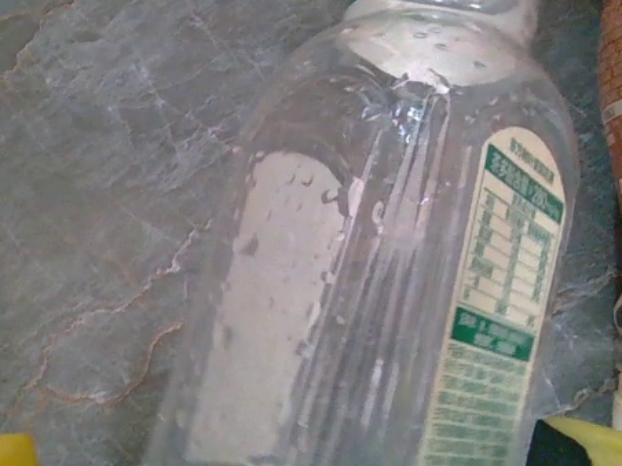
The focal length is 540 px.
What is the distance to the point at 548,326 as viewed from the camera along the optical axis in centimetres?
14.6

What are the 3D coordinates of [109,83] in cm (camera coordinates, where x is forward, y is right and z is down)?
(15.3, -5.8, -4.3)

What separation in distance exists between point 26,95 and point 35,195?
0.030m

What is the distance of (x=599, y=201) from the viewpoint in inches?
6.02

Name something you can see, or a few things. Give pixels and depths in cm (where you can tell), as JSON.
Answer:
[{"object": "counter", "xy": [19, 124], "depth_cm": 15.0}, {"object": "clear green-labelled bottle", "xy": [377, 274]}]

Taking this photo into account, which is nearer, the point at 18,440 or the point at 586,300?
the point at 18,440

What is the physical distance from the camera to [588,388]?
0.146m

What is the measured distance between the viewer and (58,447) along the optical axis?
0.137 meters

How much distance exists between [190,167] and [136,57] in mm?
37

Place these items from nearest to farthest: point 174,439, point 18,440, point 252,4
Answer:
1. point 18,440
2. point 174,439
3. point 252,4

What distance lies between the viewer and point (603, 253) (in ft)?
0.494

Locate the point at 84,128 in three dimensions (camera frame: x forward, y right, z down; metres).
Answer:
(0.151, -0.065, -0.030)

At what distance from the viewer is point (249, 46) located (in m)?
0.157

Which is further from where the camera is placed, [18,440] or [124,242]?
[124,242]

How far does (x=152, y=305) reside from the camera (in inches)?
5.66

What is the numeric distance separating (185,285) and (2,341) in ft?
0.172

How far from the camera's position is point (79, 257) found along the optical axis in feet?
0.476

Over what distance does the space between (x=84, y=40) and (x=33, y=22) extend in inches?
0.66
